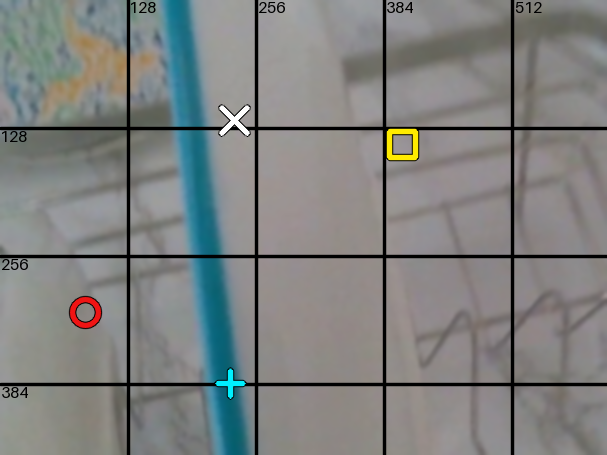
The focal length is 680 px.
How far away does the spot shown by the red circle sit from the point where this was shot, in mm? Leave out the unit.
183
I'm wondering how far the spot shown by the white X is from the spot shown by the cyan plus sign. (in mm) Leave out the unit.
22
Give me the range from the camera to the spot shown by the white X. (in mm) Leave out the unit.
60
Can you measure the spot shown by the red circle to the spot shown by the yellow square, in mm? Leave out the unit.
228
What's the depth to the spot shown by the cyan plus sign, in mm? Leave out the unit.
53
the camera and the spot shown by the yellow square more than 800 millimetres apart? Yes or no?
no
